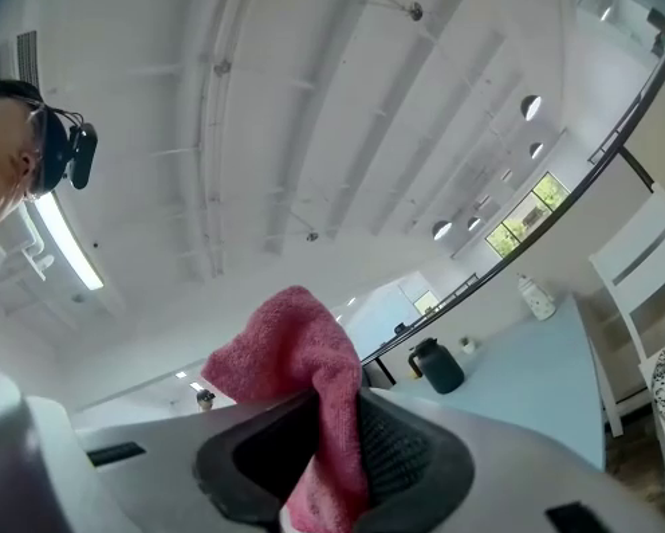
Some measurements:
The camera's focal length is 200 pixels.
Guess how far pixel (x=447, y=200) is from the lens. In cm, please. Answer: I'd say 544.1 centimeters.
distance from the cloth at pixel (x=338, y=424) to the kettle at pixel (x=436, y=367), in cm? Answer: Somewhere around 74.4 centimeters.
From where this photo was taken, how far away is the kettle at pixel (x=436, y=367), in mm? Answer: I'd estimate 642 millimeters.
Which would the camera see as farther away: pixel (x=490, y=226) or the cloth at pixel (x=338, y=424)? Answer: Looks like pixel (x=490, y=226).
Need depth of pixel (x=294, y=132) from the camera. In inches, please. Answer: About 96.4 inches.
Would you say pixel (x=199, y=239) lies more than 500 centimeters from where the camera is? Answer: no
